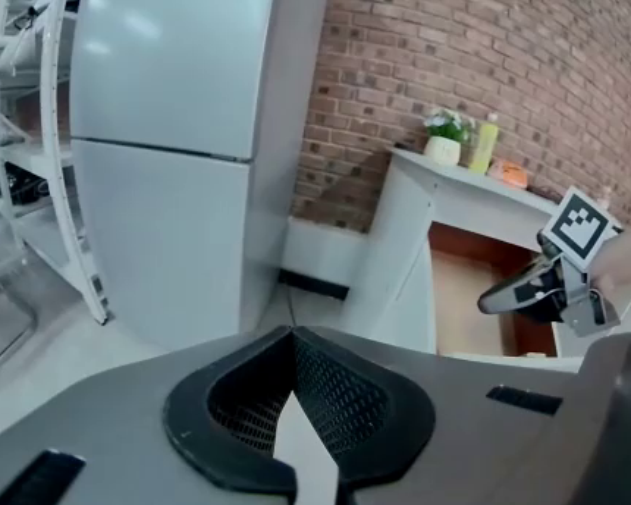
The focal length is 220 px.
Query: How far does the camera sit from point (x=115, y=331)? A rough figure will do.
Result: 25 inches.
Query: How much distance separates the camera from point (x=316, y=367)? A rough figure will do.
Result: 4 inches.
Query: how far past point (x=225, y=213) is point (x=279, y=292), depth-wise
A rough figure will do.
Result: 28 inches.
